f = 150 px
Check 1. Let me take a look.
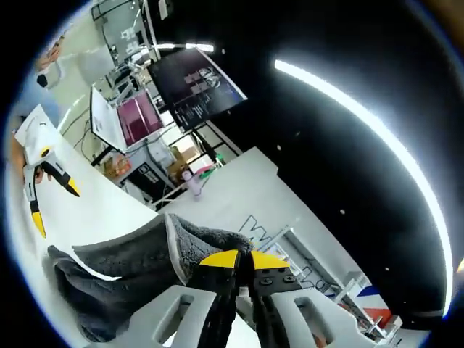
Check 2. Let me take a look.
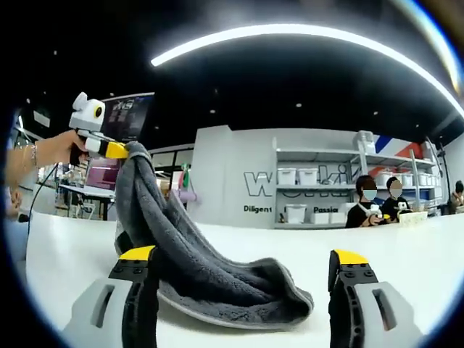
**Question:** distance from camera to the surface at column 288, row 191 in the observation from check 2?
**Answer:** 2.72 meters

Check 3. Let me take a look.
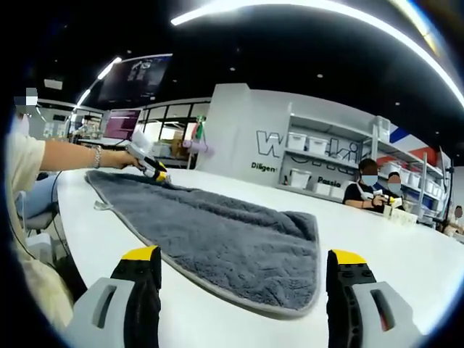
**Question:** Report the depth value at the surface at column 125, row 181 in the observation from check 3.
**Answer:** 0.39 meters

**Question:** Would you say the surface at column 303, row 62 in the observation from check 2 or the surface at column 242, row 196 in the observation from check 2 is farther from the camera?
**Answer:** The surface at column 242, row 196 in the observation from check 2

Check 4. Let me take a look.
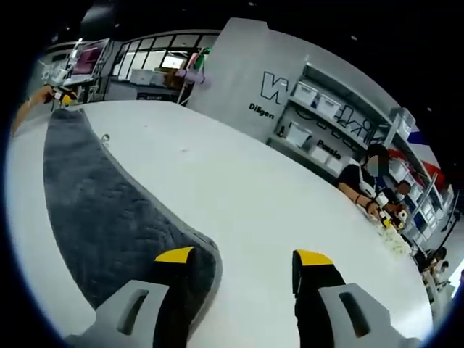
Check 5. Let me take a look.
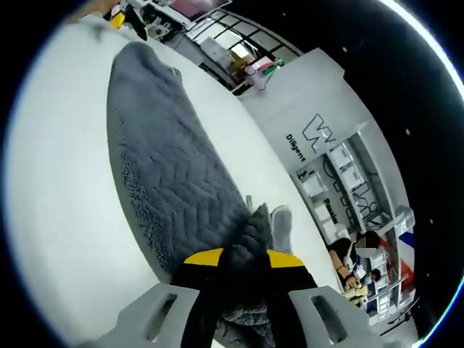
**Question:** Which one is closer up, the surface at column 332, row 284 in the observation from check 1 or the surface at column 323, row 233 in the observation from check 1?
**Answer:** The surface at column 332, row 284 in the observation from check 1

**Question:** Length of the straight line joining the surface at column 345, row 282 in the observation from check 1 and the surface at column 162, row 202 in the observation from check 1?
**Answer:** 3.72 meters

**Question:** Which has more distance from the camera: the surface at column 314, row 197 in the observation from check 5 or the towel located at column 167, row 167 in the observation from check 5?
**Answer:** The surface at column 314, row 197 in the observation from check 5

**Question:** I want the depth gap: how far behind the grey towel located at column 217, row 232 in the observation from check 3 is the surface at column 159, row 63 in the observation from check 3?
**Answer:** 0.42 meters

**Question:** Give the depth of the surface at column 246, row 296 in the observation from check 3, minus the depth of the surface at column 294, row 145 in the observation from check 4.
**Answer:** -1.74 meters

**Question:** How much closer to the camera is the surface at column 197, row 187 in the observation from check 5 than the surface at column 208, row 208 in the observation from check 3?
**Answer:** 0.16 meters

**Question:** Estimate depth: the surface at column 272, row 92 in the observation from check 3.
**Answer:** 2.77 meters

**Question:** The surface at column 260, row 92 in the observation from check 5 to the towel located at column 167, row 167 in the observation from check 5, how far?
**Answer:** 2.80 meters

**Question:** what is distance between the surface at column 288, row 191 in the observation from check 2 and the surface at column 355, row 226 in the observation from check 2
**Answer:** 1.73 meters

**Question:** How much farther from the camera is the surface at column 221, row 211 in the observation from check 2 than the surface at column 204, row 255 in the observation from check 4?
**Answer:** 2.71 meters

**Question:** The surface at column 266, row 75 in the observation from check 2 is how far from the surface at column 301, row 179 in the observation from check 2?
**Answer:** 1.72 meters

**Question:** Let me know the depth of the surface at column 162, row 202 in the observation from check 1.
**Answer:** 2.61 meters

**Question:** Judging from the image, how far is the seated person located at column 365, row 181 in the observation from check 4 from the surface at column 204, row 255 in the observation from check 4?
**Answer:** 1.22 meters

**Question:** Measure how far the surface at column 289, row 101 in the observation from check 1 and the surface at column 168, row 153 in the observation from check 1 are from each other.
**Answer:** 2.14 meters

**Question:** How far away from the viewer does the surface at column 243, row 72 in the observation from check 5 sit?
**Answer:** 2.28 meters

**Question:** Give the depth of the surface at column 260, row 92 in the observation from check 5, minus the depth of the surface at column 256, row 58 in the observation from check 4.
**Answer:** 0.43 meters

